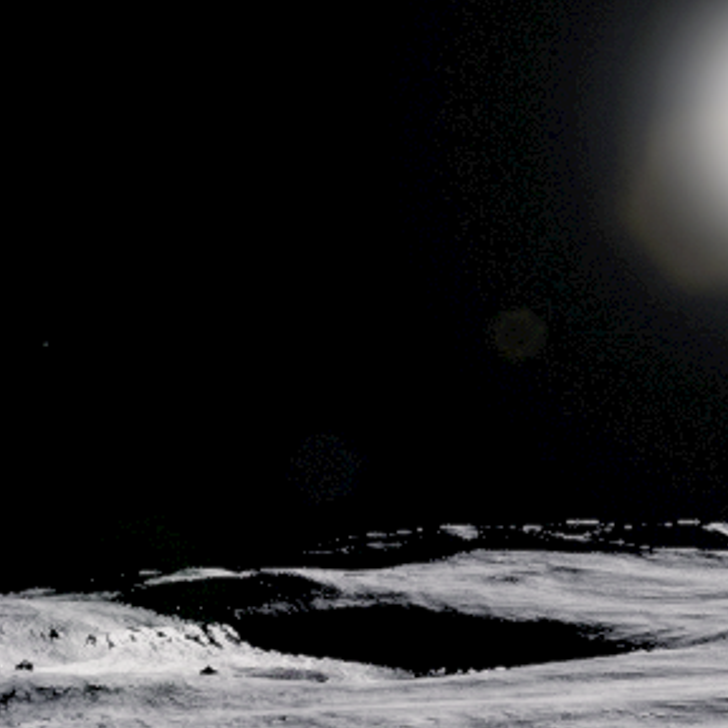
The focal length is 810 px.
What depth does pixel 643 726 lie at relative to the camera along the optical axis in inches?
1704

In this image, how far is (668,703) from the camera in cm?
4940

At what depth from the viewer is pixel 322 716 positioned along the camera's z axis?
55.5 m

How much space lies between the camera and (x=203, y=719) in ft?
189

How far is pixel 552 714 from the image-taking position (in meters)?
49.7

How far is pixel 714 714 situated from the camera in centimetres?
4476

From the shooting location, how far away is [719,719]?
4321cm
